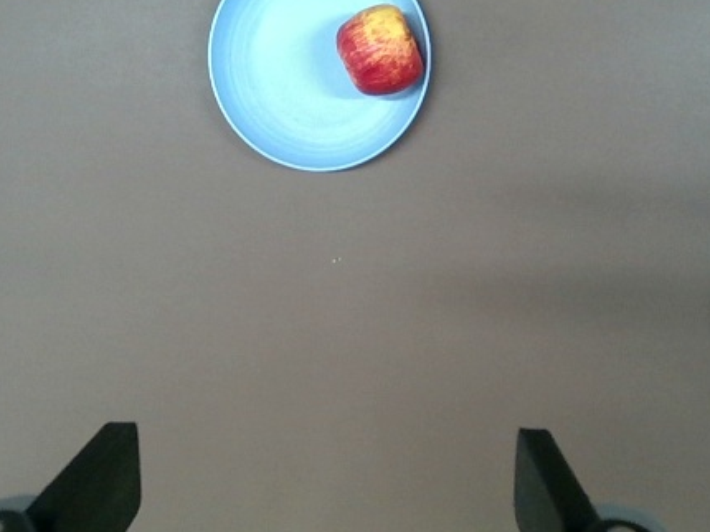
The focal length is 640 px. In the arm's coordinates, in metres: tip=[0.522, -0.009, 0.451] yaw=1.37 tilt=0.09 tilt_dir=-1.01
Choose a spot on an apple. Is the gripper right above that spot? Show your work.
Apple: at (380, 48)
Spot straight below the gripper: (388, 217)
Error right in the picture ≈ -0.001 m
Error up in the picture ≈ 0.149 m
Picture right, in the arm's axes = (cos(yaw), sin(yaw)) = (cos(1.37), sin(1.37)) = (0.199, 0.980)
Picture up, in the arm's axes = (-sin(yaw), cos(yaw)) = (-0.980, 0.199)
Move = error right × picture right + error up × picture up = -0.001 × (0.199, 0.980) + 0.149 × (-0.980, 0.199) = (-0.146, 0.029) m
Goal = tip + move = (0.522, -0.009) + (-0.146, 0.029) = (0.376, 0.020) m
Distance to move = √((-0.146)² + 0.029²) = 0.149 m
Lined up (within 0.02 m)? 0.149 ≥ 0.02, so no
